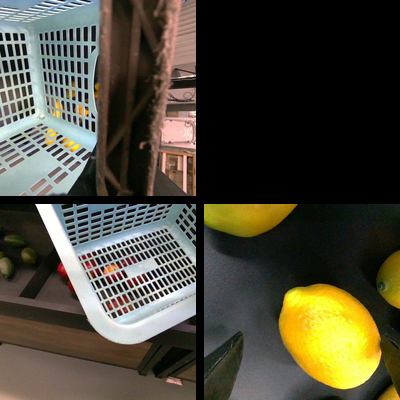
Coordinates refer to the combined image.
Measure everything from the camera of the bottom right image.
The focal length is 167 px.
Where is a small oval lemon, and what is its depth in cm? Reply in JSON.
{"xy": [329, 333], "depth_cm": 9.4}
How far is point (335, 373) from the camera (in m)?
0.098
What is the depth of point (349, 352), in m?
0.095
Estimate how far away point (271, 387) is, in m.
0.149
